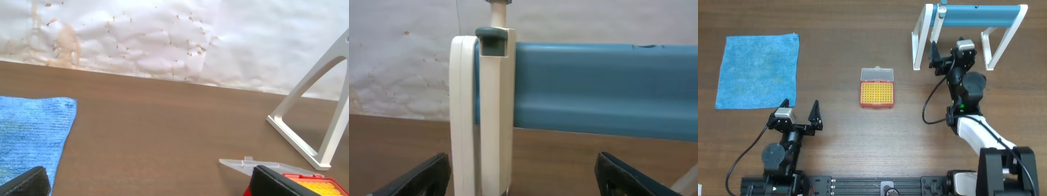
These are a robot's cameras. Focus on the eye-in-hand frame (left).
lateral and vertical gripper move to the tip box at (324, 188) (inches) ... 9.0 right, 5.9 down
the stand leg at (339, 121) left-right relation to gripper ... right
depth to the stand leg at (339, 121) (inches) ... 14.7
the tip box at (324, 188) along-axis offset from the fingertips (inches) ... 5.4
